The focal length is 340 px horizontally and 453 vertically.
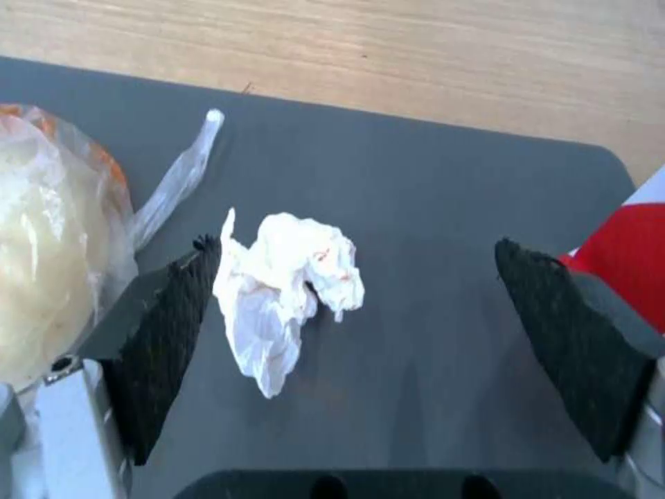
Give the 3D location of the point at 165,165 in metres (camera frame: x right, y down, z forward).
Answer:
(-0.094, -0.034, 0.187)

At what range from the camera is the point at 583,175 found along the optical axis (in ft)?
0.76

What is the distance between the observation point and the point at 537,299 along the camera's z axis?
102mm

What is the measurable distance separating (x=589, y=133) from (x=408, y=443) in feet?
0.78

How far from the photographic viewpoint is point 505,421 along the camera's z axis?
0.499 feet

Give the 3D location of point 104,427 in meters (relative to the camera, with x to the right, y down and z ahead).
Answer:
(-0.044, 0.025, 0.064)

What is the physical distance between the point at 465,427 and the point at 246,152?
0.515 feet

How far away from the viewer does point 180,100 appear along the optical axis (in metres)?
0.21

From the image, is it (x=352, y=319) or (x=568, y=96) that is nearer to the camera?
(x=352, y=319)

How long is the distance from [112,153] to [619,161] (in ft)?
1.09

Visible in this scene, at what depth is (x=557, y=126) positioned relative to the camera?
0.26m

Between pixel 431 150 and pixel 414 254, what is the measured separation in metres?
0.07

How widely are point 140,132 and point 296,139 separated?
0.09 metres

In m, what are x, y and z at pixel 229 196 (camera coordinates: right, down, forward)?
(-0.057, -0.021, 0.184)

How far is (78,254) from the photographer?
125mm

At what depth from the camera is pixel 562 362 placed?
0.09 metres

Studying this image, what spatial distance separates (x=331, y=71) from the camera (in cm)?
25.0

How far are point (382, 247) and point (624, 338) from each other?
4.59 inches

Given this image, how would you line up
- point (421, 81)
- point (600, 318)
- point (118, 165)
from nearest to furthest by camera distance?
point (600, 318) < point (118, 165) < point (421, 81)

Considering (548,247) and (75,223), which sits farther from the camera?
(548,247)

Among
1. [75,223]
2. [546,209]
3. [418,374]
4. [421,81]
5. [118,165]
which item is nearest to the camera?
[75,223]

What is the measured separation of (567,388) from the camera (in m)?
0.09

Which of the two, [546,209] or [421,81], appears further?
[421,81]
